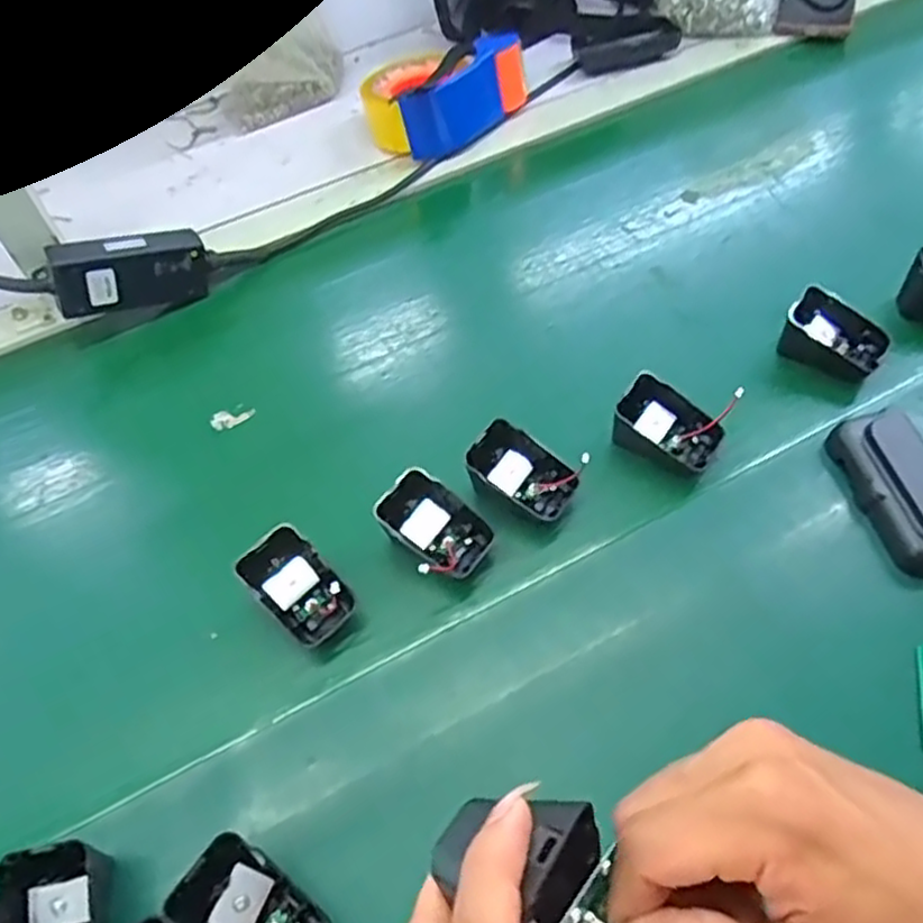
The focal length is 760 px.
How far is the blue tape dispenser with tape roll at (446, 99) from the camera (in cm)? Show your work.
Edge pixels: (368, 126), (525, 77)
Physical size ≈ 16.2 cm
Apparent size = sqrt((525 - 368)^2 + (126 - 77)^2) = 164 px
Depth = focal length * physical size / apparent size = 760 * 16.2 / 164 = 75.1 cm
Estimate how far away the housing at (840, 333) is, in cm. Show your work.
Edge pixels: (787, 312), (881, 360)
Physical size ≈ 7.4 cm
Apparent size = sqrt((881 - 787)^2 + (360 - 312)^2) = 106 px
Depth = focal length * physical size / apparent size = 760 * 7.4 / 106 = 53.1 cm
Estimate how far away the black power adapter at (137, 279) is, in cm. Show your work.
Edge pixels: (51, 282), (207, 261)
Physical size ≈ 12.6 cm
Apparent size = sqrt((207 - 51)^2 + (282 - 261)^2) = 157 px
Depth = focal length * physical size / apparent size = 760 * 12.6 / 157 = 61.0 cm
